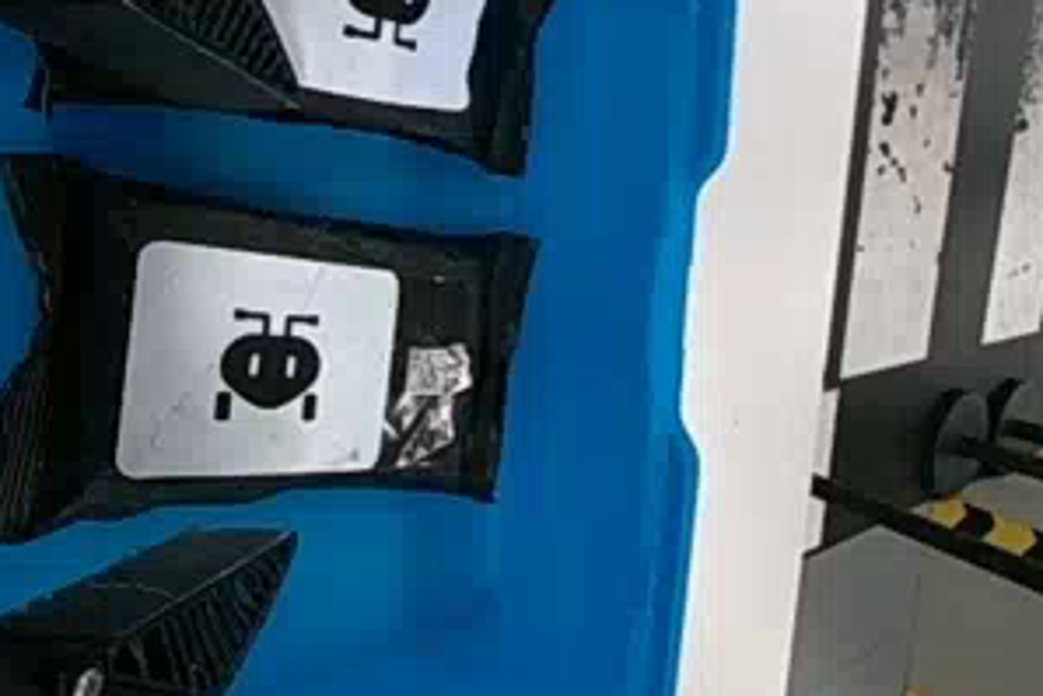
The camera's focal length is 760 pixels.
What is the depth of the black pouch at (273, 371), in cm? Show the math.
Physical span ≈ 12.5 cm
Edge pixels: (30, 350), (501, 391)
Span in the image = √((501 - 30)² + (391 - 350)²) = 473 px
Depth = focal length · physical span / span in the image = 760 · 12.5 / 473 = 20.1 cm
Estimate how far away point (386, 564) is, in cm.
26.0
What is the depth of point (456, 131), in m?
0.21
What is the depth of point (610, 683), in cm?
25.0
